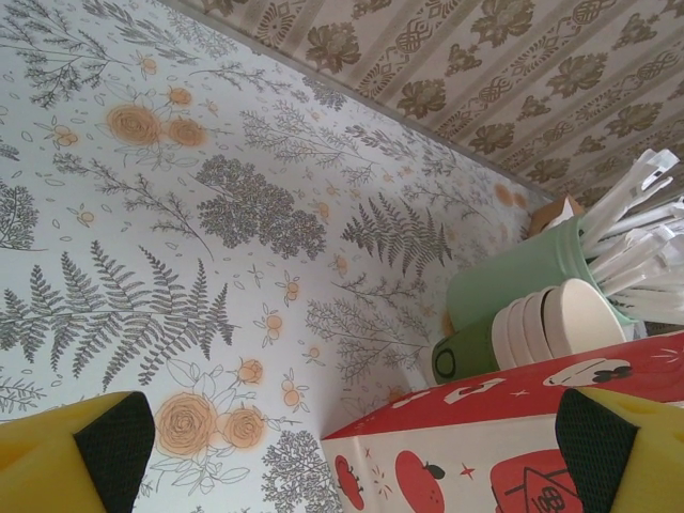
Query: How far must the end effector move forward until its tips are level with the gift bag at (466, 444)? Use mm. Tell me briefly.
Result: Around 74 mm forward.
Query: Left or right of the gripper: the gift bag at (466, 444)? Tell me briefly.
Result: Right.
